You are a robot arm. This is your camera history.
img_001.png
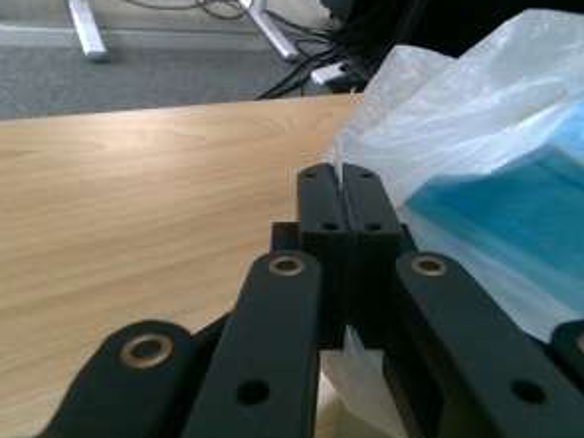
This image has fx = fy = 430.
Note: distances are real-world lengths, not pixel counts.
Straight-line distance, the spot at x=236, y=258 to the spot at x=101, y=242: 90 mm.
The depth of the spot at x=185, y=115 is 397 mm.
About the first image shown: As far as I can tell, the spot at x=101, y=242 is 288 mm from the camera.
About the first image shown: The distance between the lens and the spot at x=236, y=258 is 309 mm.
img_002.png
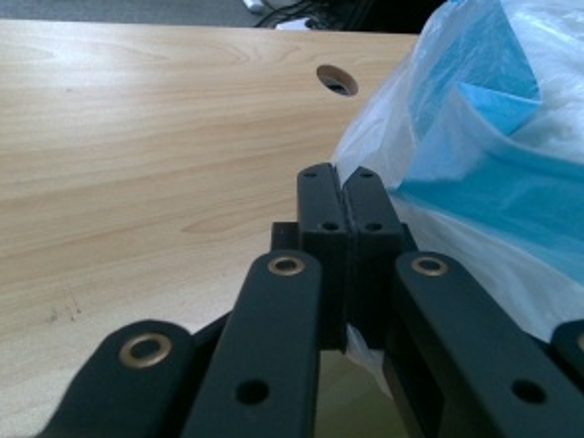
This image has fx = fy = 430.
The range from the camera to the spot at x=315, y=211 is 93 mm.
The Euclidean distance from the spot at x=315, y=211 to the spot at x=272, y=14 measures 1812 mm.
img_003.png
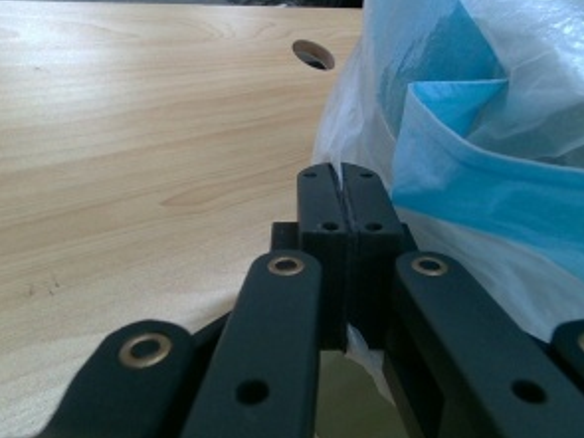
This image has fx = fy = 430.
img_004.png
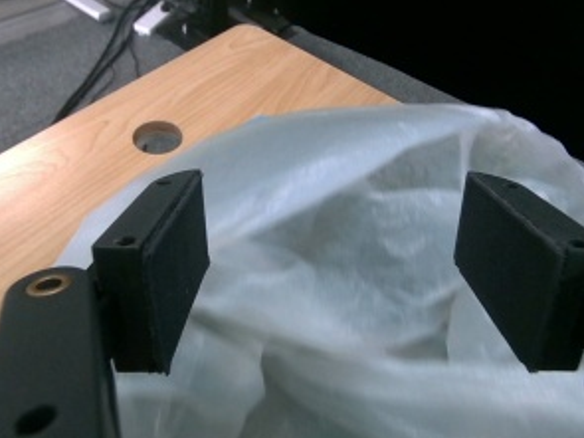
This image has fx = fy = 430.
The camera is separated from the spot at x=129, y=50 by 1509 mm.
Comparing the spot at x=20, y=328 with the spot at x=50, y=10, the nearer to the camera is the spot at x=20, y=328.
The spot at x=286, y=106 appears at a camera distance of 501 mm.
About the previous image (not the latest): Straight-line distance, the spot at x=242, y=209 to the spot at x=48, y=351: 136 mm.
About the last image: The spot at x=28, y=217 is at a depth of 366 mm.
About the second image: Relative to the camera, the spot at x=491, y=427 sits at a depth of 47 mm.
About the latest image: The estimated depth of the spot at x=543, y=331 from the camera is 79 mm.
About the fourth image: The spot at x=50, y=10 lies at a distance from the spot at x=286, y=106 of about 1514 mm.
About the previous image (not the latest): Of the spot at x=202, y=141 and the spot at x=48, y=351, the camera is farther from the spot at x=202, y=141.
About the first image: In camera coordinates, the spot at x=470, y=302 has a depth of 67 mm.
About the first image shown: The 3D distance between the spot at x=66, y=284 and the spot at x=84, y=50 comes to 1364 mm.
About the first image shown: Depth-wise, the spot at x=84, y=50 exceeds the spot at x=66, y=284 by 1117 mm.
